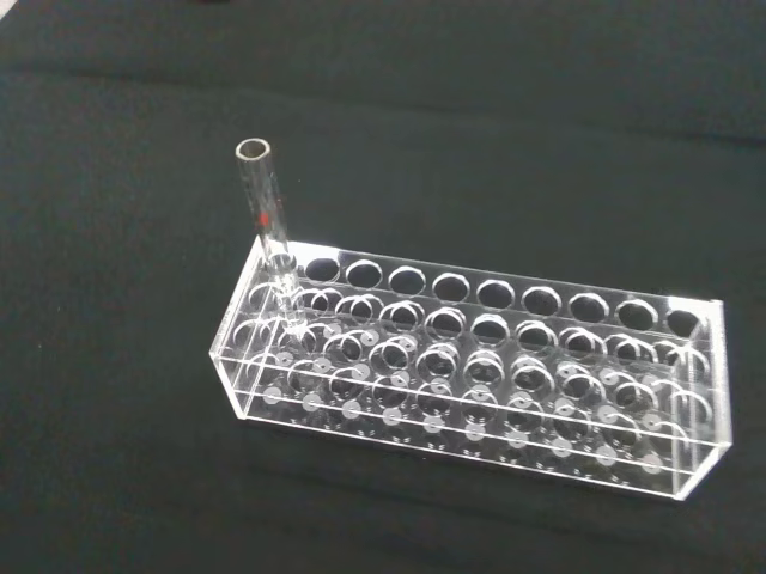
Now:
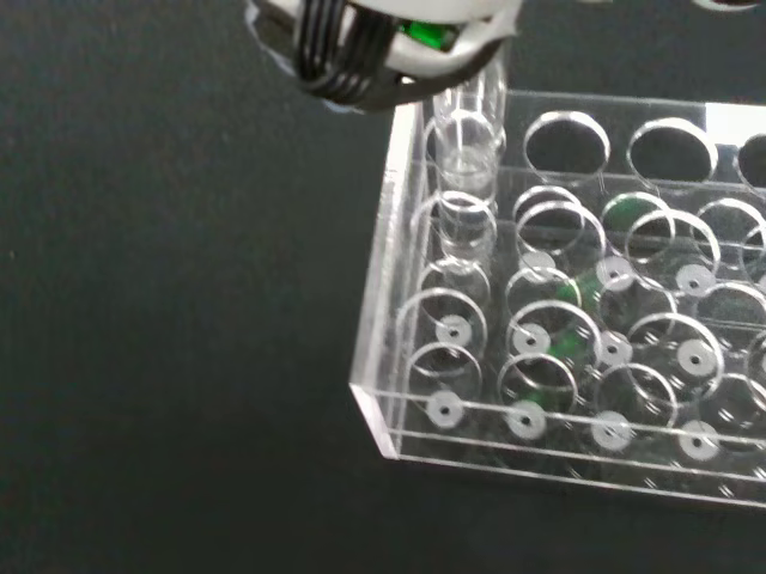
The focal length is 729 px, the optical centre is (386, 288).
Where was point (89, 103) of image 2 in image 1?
[113, 234]
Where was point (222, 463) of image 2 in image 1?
[155, 418]
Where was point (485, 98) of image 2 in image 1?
[282, 244]
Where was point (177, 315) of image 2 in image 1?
[144, 345]
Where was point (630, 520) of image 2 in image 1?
[354, 454]
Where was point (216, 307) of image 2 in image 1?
[165, 342]
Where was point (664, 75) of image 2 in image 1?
[419, 244]
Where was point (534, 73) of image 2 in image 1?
[353, 237]
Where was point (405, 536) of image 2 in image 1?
[243, 456]
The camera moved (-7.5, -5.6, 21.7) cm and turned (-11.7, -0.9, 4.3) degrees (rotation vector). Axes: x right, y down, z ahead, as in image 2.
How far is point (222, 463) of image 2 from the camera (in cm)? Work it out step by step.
Match in image 1: (155, 418)
Lens distortion: small
Corrected for the turn = (155, 418) rotated by (11.7, 0.9, -4.3) degrees = (176, 284)
Parallax in y = 284 - 463 = -179 px
Pixels from centre = 284 - 288 = -4 px
Depth = (focal length * move down - pixels from centre * move ahead) / parallax = (729 * (-5.6) - (-4) * 21.7) / (-179) = (-4082.4 - (-86.8)) / (-179) = -3995.6 / (-179) = 22.3 cm
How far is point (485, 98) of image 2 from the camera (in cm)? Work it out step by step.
Match in image 1: (282, 244)
Lens distortion: small
Corrected for the turn = (282, 244) rotated by (11.7, 0.9, -4.3) degrees = (282, 99)
Parallax in x = 282 - 485 = -203 px
Pixels from centre = 282 - 386 = -104 px
Depth = (focal length * move right - pixels from centre * move ahead) / parallax = (729 * (-7.5) - (-104) * 21.7) / (-203) = (-5467.5 - (-2256.8)) / (-203) = -3210.7 / (-203) = 15.8 cm
